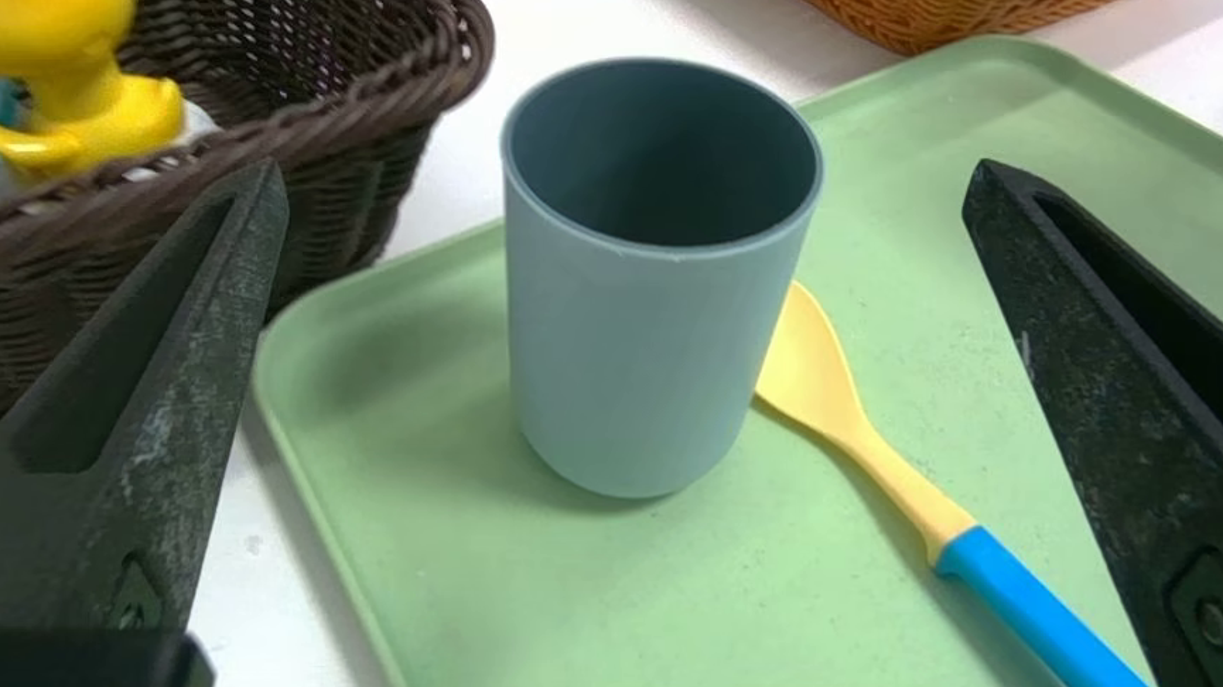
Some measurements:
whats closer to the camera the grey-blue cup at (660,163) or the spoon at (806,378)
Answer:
the grey-blue cup
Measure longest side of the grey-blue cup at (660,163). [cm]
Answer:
approximately 11.5 centimeters
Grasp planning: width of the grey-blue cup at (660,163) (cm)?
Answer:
approximately 6.4 centimeters
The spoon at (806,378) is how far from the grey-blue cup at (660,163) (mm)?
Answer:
approximately 92 millimeters
